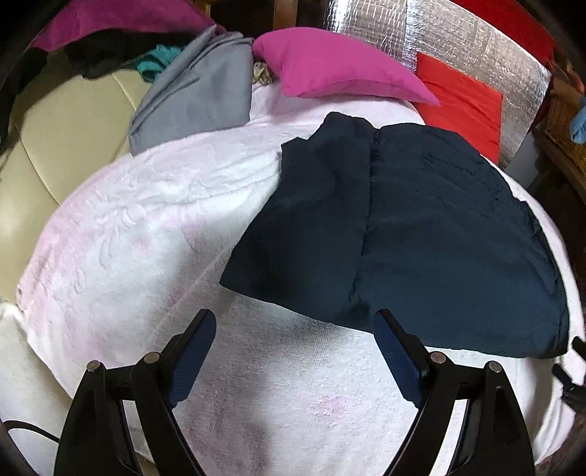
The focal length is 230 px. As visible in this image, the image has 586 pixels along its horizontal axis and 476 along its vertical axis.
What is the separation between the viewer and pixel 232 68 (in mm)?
366

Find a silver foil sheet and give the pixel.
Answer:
(440, 37)

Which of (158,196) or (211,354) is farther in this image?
(158,196)

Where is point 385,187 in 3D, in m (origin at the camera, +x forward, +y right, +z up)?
(0.172, 0.079, 0.053)

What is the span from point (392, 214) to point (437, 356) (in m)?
0.11

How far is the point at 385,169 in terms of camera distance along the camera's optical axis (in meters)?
0.19

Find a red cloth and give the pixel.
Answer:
[465,99]

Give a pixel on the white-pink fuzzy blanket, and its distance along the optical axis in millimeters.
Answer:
(147, 227), 214 millimeters

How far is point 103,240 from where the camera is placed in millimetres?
201

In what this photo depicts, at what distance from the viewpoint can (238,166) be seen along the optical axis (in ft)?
0.94

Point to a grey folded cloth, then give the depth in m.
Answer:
(198, 95), 0.345 m

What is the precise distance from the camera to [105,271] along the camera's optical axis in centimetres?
17.7

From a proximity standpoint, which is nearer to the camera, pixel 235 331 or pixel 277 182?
pixel 235 331

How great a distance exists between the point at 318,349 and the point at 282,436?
2.84 inches

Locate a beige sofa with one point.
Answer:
[55,121]

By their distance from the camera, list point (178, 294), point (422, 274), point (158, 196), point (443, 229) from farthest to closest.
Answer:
point (158, 196) > point (178, 294) > point (443, 229) > point (422, 274)

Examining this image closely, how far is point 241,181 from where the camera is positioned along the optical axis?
261 millimetres

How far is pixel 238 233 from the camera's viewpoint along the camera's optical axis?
0.21 meters

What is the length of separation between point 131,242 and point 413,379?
0.865ft

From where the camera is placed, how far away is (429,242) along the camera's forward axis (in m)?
0.13

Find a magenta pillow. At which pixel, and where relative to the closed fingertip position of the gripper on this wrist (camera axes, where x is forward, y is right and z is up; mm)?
(330, 70), offset (167, 69, 353)

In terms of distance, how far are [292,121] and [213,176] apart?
248 mm

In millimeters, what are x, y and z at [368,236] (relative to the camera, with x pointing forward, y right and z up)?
(137, 49, 9)
